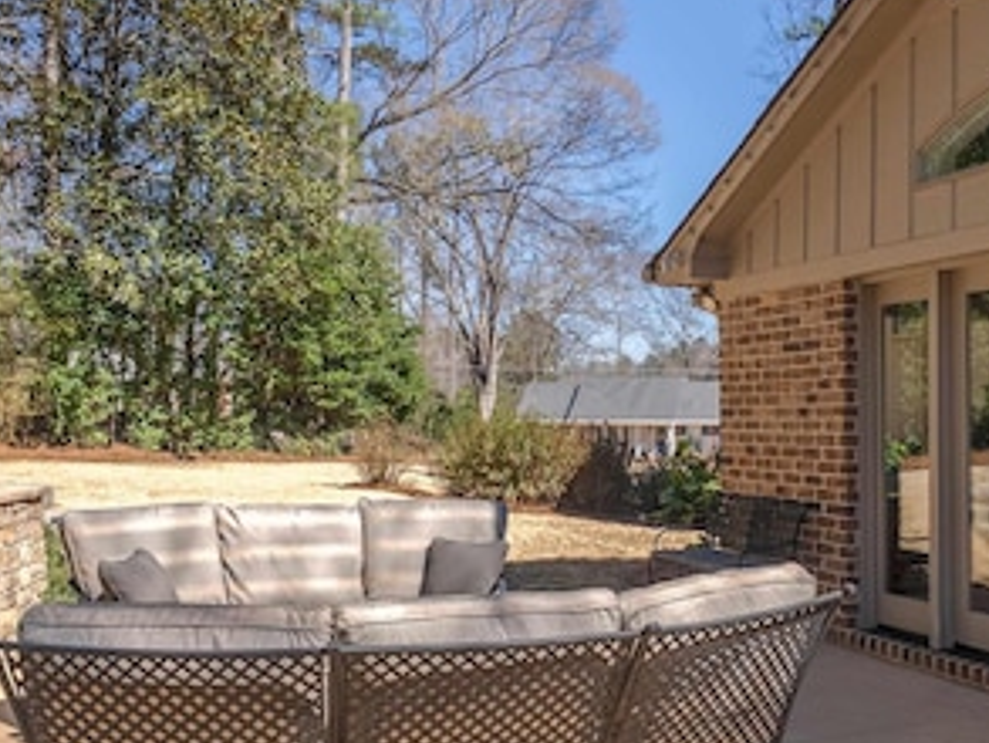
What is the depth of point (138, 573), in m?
4.805
